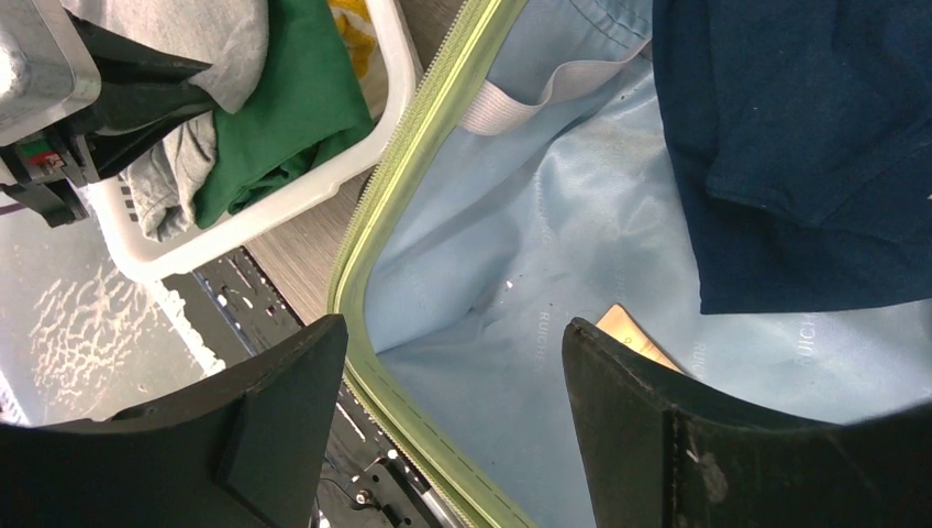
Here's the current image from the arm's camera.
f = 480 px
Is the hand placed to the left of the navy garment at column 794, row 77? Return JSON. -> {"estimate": true}
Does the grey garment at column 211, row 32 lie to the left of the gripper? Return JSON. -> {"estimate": true}
